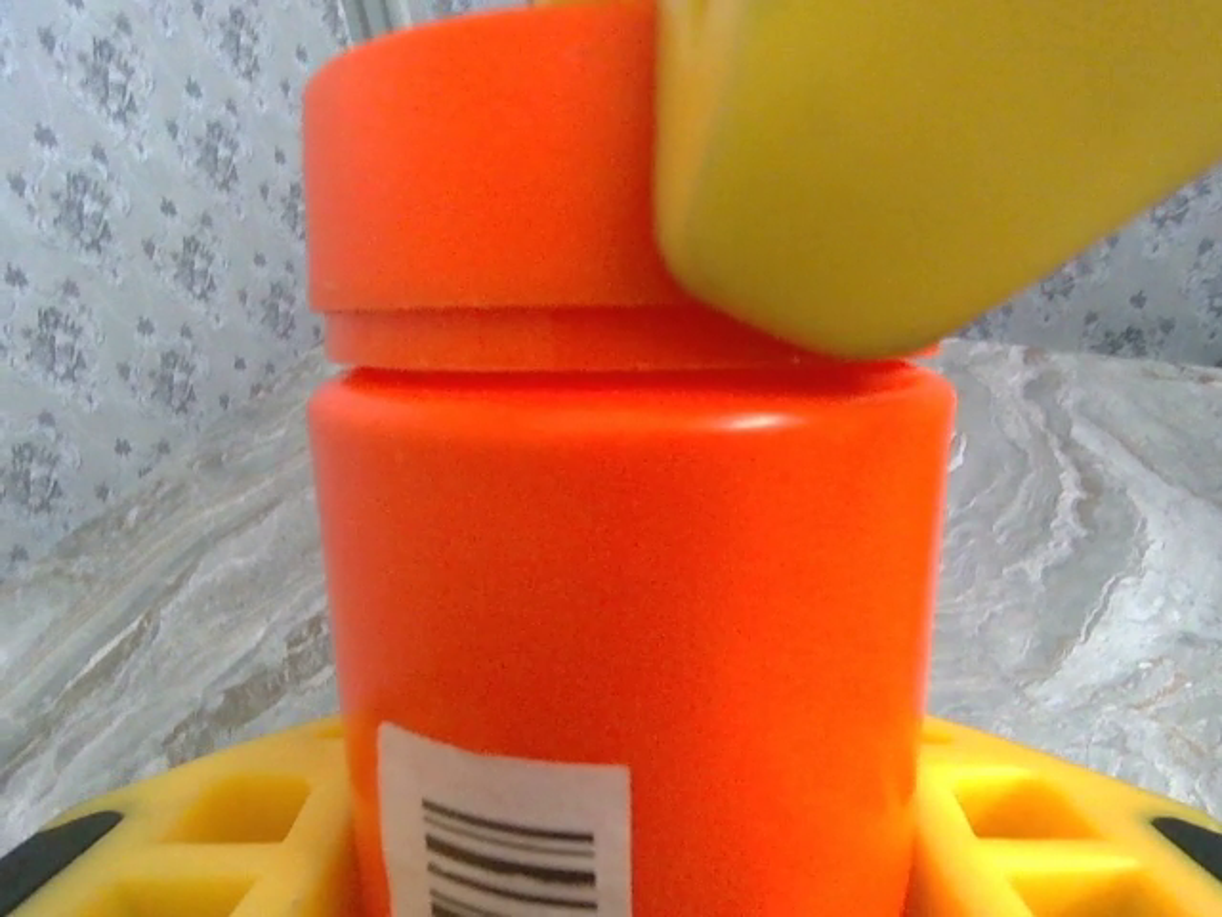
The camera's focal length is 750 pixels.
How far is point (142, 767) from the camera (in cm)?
34.5
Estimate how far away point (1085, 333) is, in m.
0.612
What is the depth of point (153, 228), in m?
0.523
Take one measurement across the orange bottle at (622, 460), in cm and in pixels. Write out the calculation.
Actual span ~ 4.5 cm
Edges: (316, 460), (946, 460)
Span in the image = 946 - 316 = 630 px
